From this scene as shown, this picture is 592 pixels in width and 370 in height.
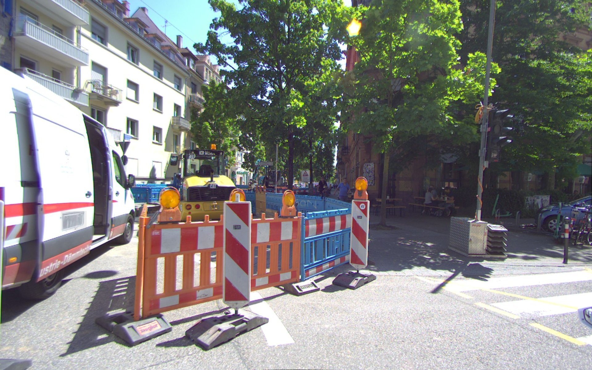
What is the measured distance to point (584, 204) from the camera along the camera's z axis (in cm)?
1055

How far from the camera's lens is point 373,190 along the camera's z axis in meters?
19.7

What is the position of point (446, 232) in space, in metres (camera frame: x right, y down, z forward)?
(4.59, 1.35, 9.38)

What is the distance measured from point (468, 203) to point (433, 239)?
8.00m

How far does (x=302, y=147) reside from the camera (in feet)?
74.7

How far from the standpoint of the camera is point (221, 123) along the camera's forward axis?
34359mm

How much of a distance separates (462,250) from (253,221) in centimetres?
592

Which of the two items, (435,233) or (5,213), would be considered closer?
(5,213)

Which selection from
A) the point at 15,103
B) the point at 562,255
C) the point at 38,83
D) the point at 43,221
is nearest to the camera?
the point at 43,221

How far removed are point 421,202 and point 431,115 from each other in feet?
25.8

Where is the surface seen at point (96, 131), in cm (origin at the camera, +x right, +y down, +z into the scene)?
(-287, -76, 433)

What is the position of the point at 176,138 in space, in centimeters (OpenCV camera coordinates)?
(-1392, -532, 3467)

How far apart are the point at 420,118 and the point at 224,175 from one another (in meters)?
5.91

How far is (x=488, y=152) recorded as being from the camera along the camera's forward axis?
7.19m

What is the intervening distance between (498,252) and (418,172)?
11.5 meters

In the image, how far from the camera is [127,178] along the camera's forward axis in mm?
6158

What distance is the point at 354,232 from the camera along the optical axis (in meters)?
5.50

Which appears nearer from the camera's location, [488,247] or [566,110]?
[488,247]

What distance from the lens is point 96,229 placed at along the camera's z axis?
4.16 m

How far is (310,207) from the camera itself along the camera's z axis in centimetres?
940

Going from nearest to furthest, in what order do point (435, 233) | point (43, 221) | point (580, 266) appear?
point (43, 221) → point (580, 266) → point (435, 233)

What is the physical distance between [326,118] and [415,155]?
6.76 metres

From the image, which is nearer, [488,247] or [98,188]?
[98,188]
